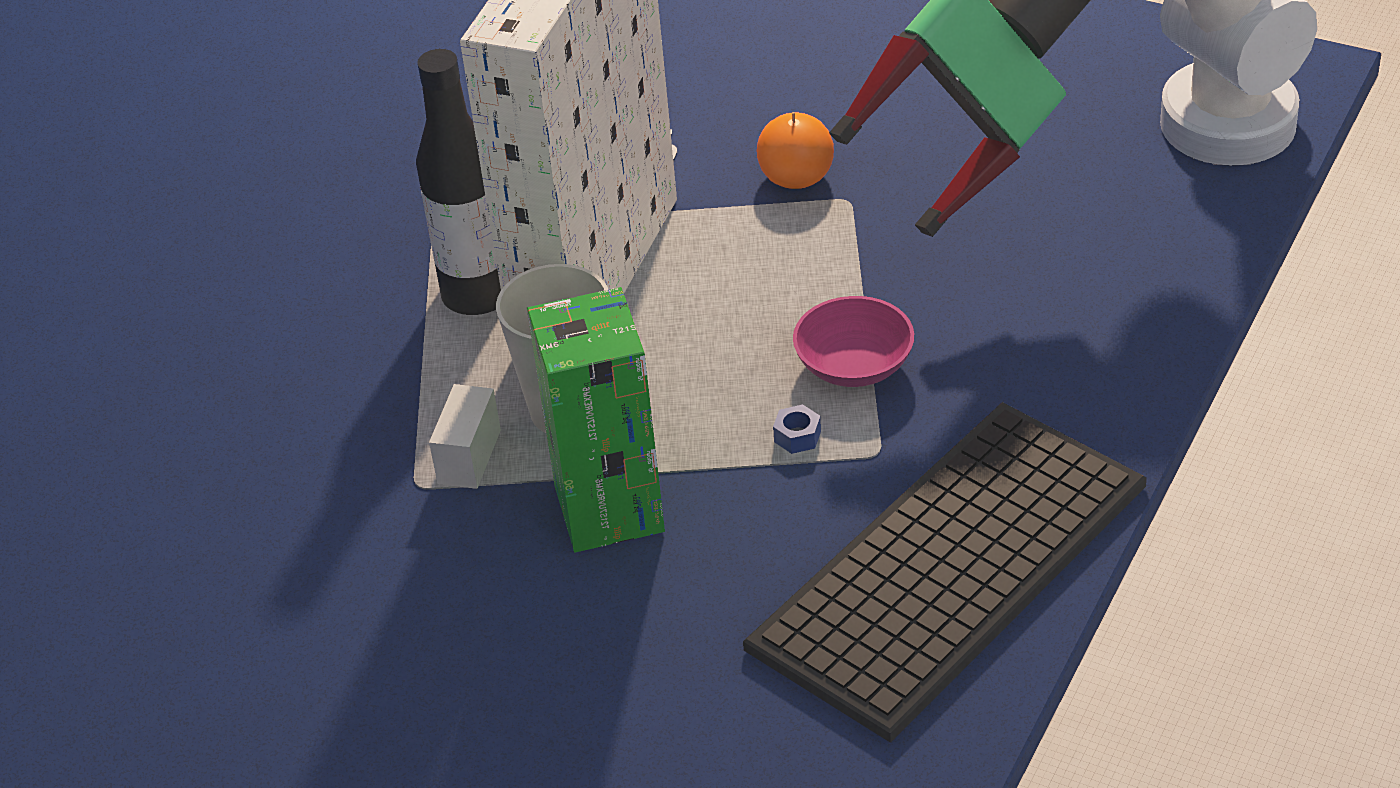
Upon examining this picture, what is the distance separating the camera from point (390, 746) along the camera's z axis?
5.492ft

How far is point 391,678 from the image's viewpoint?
171.7 centimetres

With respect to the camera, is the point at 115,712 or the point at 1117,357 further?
the point at 1117,357

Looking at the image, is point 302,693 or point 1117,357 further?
point 1117,357

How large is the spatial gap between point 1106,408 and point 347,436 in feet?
1.91

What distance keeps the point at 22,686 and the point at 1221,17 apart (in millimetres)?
1057

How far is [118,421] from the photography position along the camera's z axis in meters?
1.93

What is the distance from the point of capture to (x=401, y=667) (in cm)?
172.4

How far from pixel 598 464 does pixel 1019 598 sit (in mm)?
310

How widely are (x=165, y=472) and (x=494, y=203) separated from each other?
330mm

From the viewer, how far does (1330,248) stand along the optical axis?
3269 millimetres

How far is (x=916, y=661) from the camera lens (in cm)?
167.4

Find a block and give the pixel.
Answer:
(465,436)

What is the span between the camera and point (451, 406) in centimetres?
184.6

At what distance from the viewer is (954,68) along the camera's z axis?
1873 millimetres

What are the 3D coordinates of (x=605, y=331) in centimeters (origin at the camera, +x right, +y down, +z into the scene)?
(-6.5, -4.3, 169.1)

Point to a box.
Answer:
[597,418]

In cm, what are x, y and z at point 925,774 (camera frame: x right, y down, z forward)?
(14.9, 25.2, 162.6)
